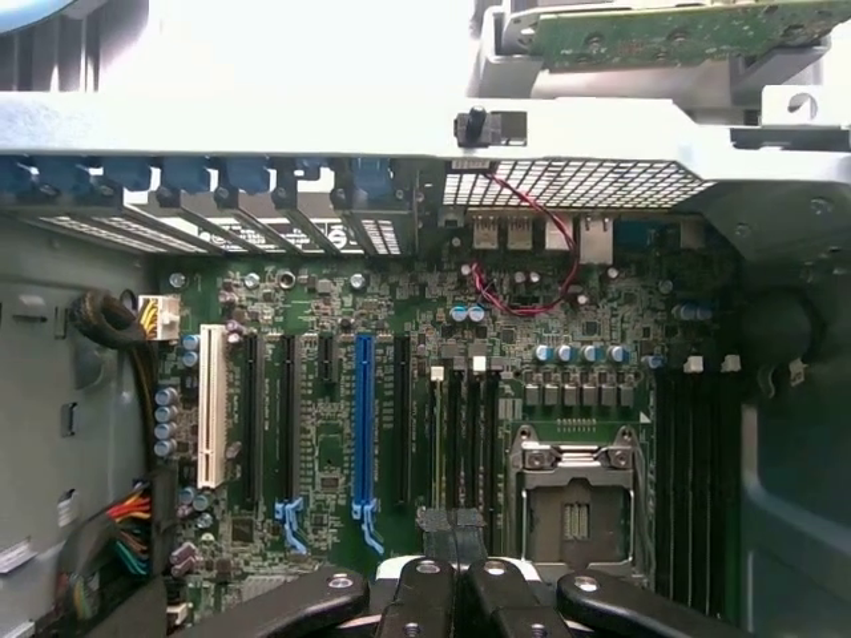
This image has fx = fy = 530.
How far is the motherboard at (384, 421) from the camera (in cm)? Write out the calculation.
Actual size ≈ 27.1 cm
Opposite edges: (160, 438), (655, 402)
Apparent size = √((655 − 160)² + (438 − 402)²) = 496 px
Depth = focal length × actual size / apparent size = 530 × 27.1 / 496 = 29.0 cm
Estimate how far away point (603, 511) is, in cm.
28.6
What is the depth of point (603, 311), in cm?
29.2
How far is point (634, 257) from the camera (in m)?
0.292
